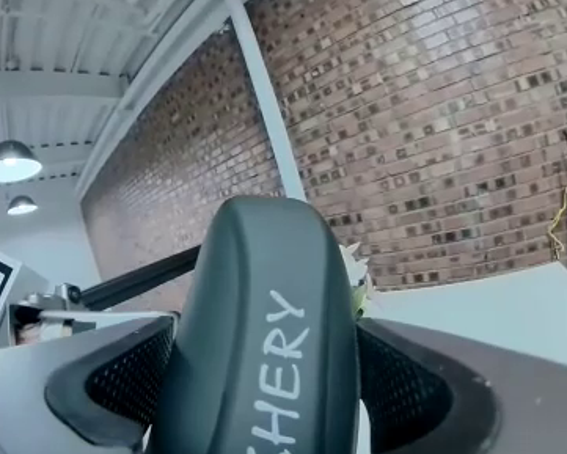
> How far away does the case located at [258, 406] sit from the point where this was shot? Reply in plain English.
The depth is 2.1 inches.
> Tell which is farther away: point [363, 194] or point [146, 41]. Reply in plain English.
Point [146, 41] lies farther out.
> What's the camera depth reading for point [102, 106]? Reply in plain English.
That's 92.8 inches.
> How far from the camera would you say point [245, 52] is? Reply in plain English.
Roughly 42.4 inches.
